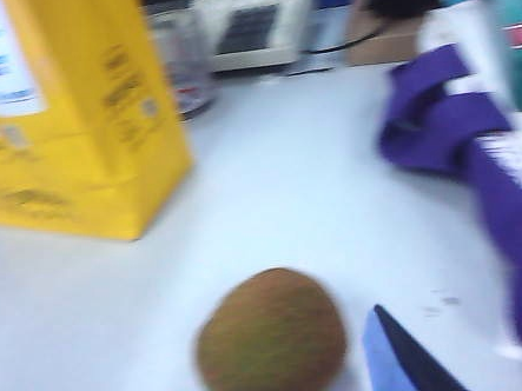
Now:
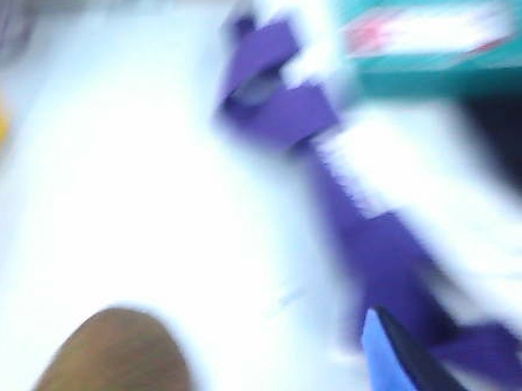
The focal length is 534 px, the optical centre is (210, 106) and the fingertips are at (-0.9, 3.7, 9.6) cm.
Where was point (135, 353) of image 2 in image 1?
[294, 293]
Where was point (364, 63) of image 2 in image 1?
out of view
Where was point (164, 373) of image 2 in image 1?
[318, 315]
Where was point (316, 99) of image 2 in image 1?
[481, 102]
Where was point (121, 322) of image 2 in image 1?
[285, 275]
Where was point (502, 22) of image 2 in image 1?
out of view
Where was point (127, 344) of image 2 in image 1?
[289, 286]
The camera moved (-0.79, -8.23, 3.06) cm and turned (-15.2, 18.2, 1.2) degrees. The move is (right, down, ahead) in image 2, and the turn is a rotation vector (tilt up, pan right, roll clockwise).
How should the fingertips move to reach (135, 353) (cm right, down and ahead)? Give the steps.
Match in image 1: (294, 293)
Lens distortion: small
Without the rotation = (294, 293) rotated by (15.2, -18.2, -1.2) degrees = (124, 143)
Disparity in y = 143 − 353 = -210 px
Pixels from centre = 143 − 106 = 37 px
Depth = (focal length × move down − pixels from centre × move ahead) ÷ disparity = (534 × (-8.23) − 37 × 3.06) ÷ (-210) = (-4394.82 − 113.22) ÷ (-210) = -4508.04 ÷ (-210) = 21.5 cm
Right of the camera = (x − centre x) × depth ÷ focal length = (135 − 210) × 21.5 ÷ 534 = -3.0 cm
Down from the camera = (y − centre y) × depth ÷ focal length = (353 − 106) × 21.5 ÷ 534 = 9.9 cm
Offset = (right, down, depth) − fingertips = (-3.0, 9.9, 21.5) − (-0.9, 3.7, 9.6) = (-2.1, 6.2, 11.9) cm
Between the fingers? no
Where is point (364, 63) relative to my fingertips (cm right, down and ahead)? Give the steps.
Match in image 1: out of view, so can't triangulate
Depth ≈ 26.5 cm
Right of the camera = (x − centre x) × depth ÷ focal length = (364 − 210) × 26.5 ÷ 534 = 7.6 cm
Down from the camera = (y − centre y) × depth ÷ focal length = (63 − 106) × 26.5 ÷ 534 = -2.1 cm
Offset = (right, down, depth) − fingertips = (7.6, -2.1, 26.5) − (-0.9, 3.7, 9.6) = (8.5, -5.8, 16.9) cm
Between the fingers? no
